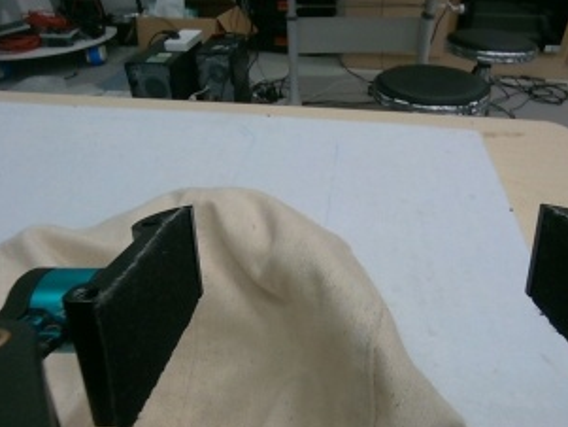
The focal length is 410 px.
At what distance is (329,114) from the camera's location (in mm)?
426

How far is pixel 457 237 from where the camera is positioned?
24.4 centimetres

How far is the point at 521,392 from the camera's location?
6.41 inches

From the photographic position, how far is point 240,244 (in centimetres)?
17.4

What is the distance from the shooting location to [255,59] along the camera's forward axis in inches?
107.36

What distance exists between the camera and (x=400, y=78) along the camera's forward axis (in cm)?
113.0

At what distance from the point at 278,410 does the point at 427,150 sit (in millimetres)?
254

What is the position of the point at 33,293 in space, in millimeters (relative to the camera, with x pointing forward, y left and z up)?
(76, 44, -14)

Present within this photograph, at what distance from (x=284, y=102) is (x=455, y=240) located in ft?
6.152

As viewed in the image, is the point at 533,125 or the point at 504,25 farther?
the point at 504,25

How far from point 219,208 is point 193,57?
164.2 cm

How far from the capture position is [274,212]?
179 mm

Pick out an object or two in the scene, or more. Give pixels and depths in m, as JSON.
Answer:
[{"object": "hat", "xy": [299, 344], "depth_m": 0.159}]

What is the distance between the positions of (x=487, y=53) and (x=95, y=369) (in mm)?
1552

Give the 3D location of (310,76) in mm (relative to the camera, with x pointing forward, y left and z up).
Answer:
(2441, -163, 819)

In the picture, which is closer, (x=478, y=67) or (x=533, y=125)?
(x=533, y=125)

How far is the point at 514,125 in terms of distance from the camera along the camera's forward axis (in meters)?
0.412

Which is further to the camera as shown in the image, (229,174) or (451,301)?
(229,174)
